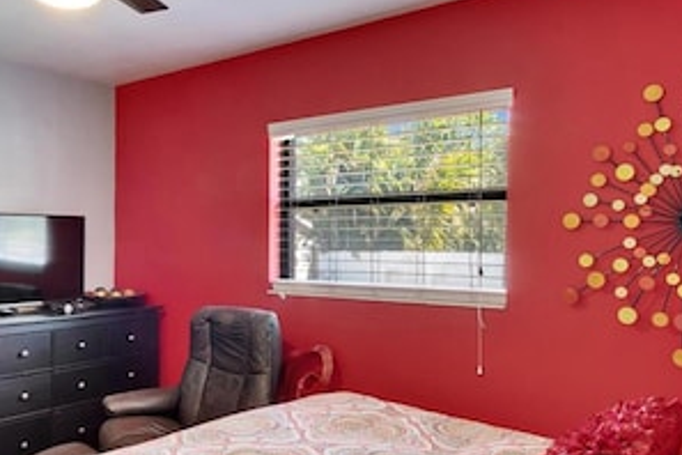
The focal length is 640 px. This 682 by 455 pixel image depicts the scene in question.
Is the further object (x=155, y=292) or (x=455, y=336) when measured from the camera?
(x=155, y=292)

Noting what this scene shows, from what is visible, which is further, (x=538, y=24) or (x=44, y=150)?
(x=44, y=150)

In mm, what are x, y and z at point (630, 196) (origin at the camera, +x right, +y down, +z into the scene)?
(1142, -122, 2780)

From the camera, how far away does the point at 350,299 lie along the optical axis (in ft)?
11.4

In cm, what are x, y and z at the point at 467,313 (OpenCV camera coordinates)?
(58, 41, 315)

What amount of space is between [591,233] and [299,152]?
1.64m

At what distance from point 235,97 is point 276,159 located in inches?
20.5

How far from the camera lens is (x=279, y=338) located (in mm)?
3485

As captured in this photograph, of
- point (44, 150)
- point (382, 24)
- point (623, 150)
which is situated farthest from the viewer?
point (44, 150)

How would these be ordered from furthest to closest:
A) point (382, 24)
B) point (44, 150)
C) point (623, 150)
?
point (44, 150) > point (382, 24) > point (623, 150)

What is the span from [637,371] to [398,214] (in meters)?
1.28

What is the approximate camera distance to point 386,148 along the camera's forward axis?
11.3 ft

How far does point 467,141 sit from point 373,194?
1.87 ft

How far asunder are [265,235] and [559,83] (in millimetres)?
1764

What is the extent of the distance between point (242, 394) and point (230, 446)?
1.27 m

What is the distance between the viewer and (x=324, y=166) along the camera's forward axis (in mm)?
3673

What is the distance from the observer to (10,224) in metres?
3.69

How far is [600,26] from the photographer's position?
2849mm

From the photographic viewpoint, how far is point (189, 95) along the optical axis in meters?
4.19

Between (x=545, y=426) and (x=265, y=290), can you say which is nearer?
(x=545, y=426)

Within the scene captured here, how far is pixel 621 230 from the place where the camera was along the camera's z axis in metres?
2.80

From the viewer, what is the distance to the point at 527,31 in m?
3.01

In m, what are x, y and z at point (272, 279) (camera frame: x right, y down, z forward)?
(-0.43, 0.31, 3.80)
